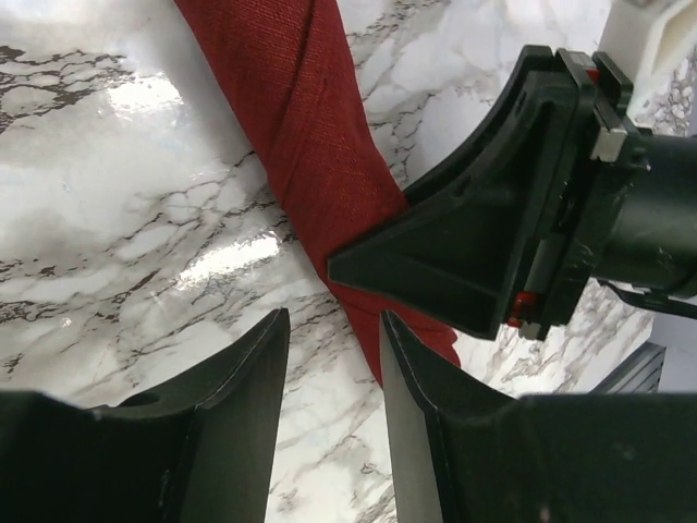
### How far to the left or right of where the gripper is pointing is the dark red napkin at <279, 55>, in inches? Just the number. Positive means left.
+0.7

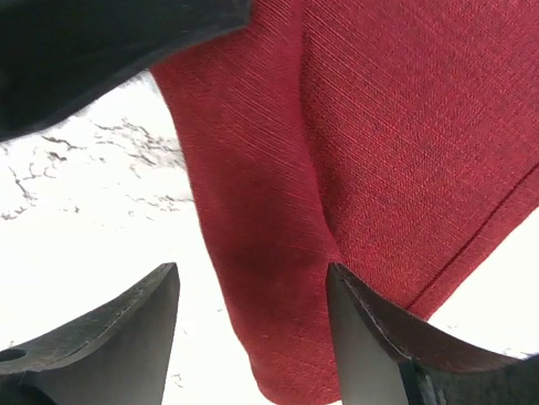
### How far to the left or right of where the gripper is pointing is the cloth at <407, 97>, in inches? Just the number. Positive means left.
-2.3

